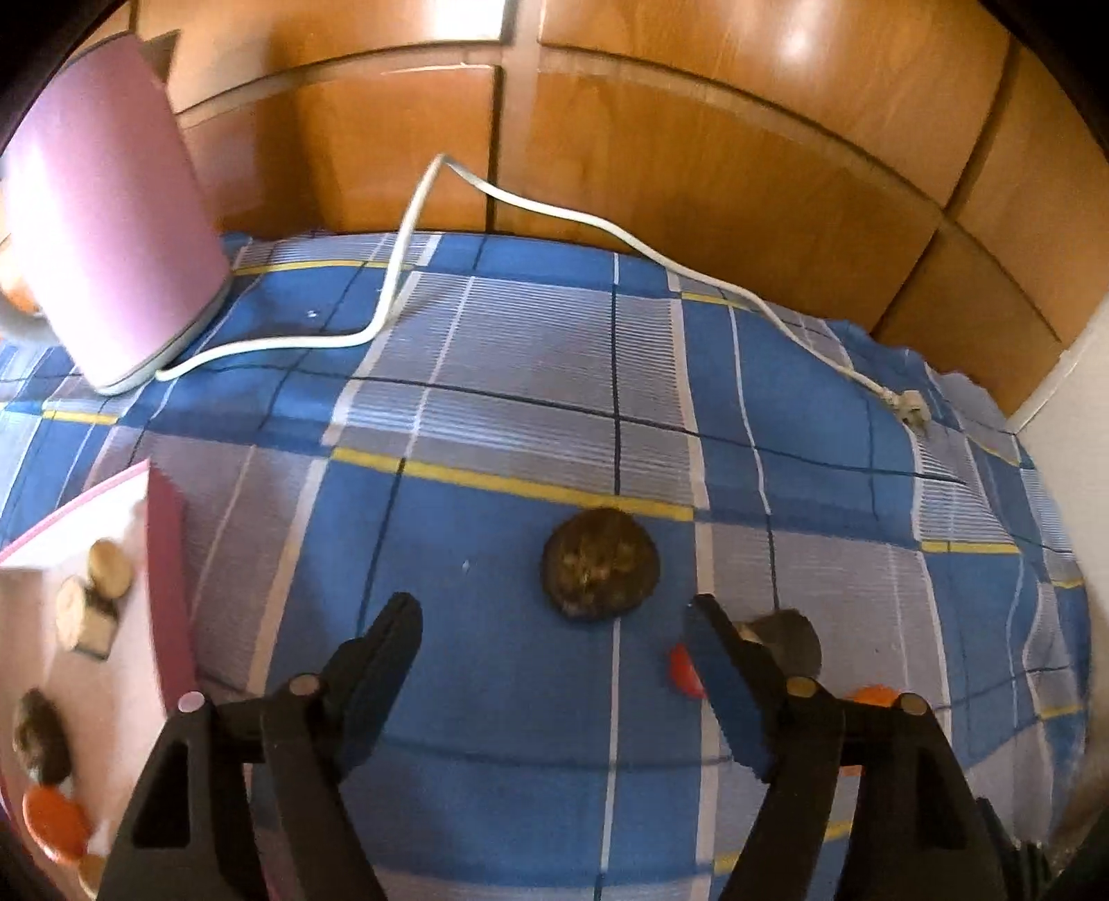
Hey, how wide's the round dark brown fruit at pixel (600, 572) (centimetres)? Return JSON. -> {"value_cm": 4.3}
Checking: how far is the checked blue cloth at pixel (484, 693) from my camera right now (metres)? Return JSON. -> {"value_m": 0.133}
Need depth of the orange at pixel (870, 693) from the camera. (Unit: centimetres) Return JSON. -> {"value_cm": 12.2}
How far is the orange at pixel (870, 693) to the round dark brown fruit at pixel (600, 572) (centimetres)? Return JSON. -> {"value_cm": 12.9}
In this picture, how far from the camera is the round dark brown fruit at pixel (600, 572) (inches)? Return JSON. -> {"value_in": 5.6}
